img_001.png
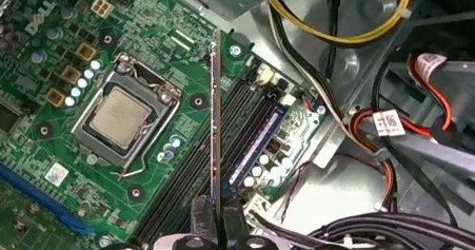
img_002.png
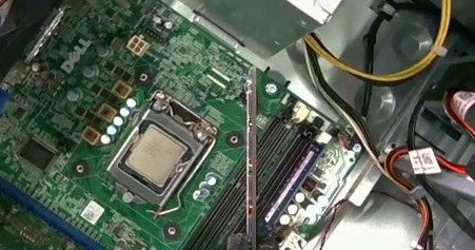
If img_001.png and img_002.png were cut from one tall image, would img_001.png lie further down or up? Down
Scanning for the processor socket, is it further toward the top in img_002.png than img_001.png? No
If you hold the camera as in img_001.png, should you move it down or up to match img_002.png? Up
